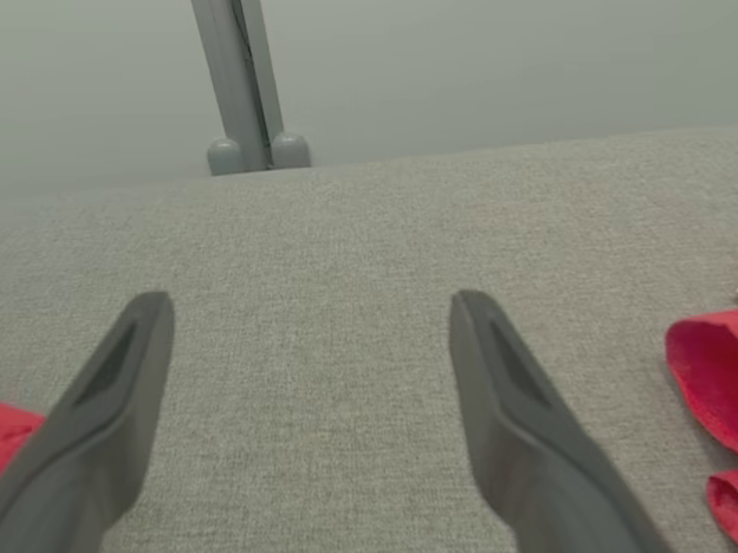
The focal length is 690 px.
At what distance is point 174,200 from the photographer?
1.257 ft

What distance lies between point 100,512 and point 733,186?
1.120ft

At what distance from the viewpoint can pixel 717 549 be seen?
0.633 feet

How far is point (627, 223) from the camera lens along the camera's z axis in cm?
32.0

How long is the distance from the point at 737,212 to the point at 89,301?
0.966ft

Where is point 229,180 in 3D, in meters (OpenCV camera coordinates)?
(-0.085, -0.057, 0.400)

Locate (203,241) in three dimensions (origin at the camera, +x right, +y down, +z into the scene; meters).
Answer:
(-0.085, -0.018, 0.338)

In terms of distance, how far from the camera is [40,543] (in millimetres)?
64

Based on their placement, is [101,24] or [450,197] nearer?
[450,197]

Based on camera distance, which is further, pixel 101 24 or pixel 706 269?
pixel 101 24

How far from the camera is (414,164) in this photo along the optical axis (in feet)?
1.343

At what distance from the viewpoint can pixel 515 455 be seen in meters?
0.082

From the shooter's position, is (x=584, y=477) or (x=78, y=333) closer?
(x=584, y=477)

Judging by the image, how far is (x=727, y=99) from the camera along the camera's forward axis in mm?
710

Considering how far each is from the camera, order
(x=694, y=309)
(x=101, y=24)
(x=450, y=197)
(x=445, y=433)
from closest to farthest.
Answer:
(x=445, y=433), (x=694, y=309), (x=450, y=197), (x=101, y=24)

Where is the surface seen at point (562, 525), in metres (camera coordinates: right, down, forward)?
(0.019, 0.025, 0.072)

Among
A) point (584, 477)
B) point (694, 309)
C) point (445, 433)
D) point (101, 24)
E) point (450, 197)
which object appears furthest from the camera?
point (101, 24)

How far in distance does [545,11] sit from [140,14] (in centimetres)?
38.9

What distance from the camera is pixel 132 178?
760mm

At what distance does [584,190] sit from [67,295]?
258mm

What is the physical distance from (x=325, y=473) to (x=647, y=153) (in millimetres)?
270

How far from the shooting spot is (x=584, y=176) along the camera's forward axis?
37.0cm

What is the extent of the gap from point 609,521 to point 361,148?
2.261ft
